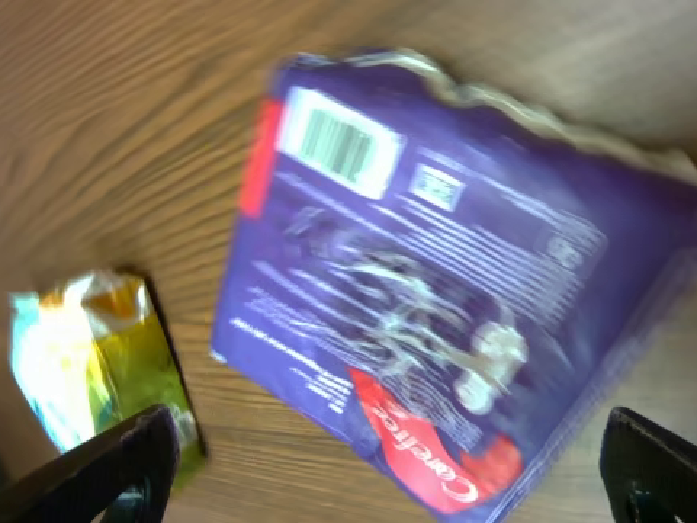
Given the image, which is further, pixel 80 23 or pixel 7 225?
pixel 7 225

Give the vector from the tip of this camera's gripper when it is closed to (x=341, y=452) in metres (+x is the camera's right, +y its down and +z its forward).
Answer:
(-0.011, 0.065, 0.151)

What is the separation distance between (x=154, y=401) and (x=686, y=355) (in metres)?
0.274

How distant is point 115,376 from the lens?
0.271m

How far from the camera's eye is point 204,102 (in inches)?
8.92

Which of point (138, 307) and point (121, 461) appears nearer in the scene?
point (121, 461)

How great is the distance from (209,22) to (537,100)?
0.484ft

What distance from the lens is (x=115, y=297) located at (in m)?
0.275

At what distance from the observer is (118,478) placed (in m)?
0.079

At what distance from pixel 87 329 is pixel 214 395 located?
0.078 meters

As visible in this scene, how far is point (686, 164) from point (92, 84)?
0.283 metres

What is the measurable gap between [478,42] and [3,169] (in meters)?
0.336

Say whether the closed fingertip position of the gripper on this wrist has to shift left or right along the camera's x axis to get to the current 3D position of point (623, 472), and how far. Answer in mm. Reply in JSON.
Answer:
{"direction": "right", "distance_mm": 43}

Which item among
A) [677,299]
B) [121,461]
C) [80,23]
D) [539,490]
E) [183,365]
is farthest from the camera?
[183,365]

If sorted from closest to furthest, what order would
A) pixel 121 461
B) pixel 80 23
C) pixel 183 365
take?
1. pixel 121 461
2. pixel 80 23
3. pixel 183 365

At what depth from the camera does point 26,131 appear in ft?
1.025

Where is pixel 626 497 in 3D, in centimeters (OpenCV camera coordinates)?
(5.1, 4.3, 8.1)

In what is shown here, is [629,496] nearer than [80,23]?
Yes

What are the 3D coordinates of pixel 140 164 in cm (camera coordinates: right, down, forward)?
(-11.2, -5.2, 26.3)

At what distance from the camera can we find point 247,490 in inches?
11.79

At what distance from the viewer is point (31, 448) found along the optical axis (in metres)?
0.464

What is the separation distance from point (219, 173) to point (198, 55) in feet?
0.176

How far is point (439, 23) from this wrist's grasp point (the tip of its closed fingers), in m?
0.135

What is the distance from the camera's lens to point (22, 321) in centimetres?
31.7

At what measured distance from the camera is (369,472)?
24.0 centimetres

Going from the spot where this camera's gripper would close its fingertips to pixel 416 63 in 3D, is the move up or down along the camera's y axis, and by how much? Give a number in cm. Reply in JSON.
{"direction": "up", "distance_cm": 10.5}

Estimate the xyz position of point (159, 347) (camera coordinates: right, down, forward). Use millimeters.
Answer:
(-112, 52, 290)
